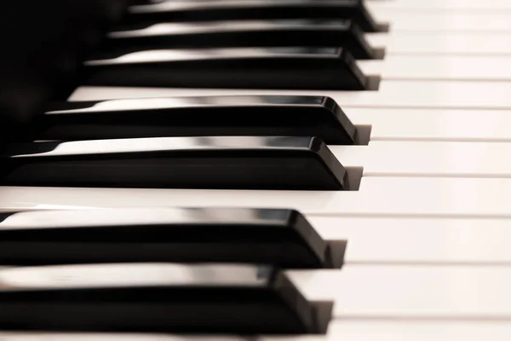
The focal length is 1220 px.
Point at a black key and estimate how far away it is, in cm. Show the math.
Position in the image: (197, 118)
Edges: (36, 118), (347, 118)
Apparent span = 347 - 36 = 311 px
True span ≈ 9.0 cm
Depth = focal length · true span / apparent span = 1220 · 9.0 / 311 = 35.3 cm
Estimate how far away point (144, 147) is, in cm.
33.3
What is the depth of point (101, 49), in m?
0.412
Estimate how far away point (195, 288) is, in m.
0.283
